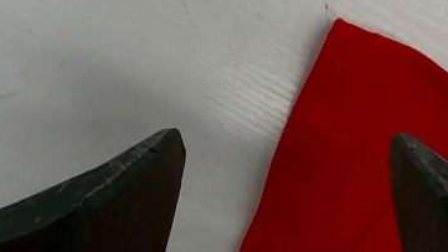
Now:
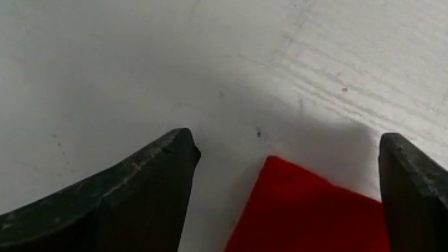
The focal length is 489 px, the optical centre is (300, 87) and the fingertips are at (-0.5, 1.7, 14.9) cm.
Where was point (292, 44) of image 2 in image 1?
out of view
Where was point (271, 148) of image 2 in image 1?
[337, 16]
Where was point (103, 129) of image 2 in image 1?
out of view
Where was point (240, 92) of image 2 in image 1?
out of view
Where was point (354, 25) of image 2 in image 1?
out of view
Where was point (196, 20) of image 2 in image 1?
out of view
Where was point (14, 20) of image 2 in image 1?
out of view
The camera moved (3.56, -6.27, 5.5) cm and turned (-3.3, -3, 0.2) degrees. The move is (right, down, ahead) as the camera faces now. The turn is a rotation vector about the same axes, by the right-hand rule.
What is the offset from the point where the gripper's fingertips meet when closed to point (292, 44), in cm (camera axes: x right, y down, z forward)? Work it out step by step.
Same point in image 1: out of view, so can't triangulate
Depth ≈ 15.8 cm
Right of the camera = (x - centre x) × depth / focal length = (292 - 300) × 15.8 / 489 = -0.3 cm
Down from the camera = (y - centre y) × depth / focal length = (44 - 87) × 15.8 / 489 = -1.4 cm
Offset = (right, down, depth) - fingertips = (-0.3, -1.4, 15.8) - (-0.5, 1.7, 14.9) = (0.2, -3.1, 0.9) cm
If I closed now, would that point be between the fingertips? no
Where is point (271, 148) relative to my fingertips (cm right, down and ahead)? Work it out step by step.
Same point in image 1: (337, 16)
Lens distortion: small
With the camera's turn undone = (337, 16) rotated by (3.3, 3, -0.2) degrees = (363, -14)
Disparity in y = -14 - 148 = -162 px
Pixels from centre = -14 - 87 = -101 px
Depth = (focal length × move down - pixels from centre × move ahead) / disparity = (489 × (-6.27) - (-101) × 5.5) / (-162) = (-3066.03 - (-555.5)) / (-162) = -2510.53 / (-162) = 15.5 cm
Right of the camera = (x - centre x) × depth / focal length = (271 - 300) × 15.5 / 489 = -0.9 cm
Down from the camera = (y - centre y) × depth / focal length = (148 - 87) × 15.5 / 489 = 1.9 cm
Offset = (right, down, depth) - fingertips = (-0.9, 1.9, 15.5) - (-0.5, 1.7, 14.9) = (-0.4, 0.2, 0.6) cm
If I closed now, would that point be between the fingertips? yes
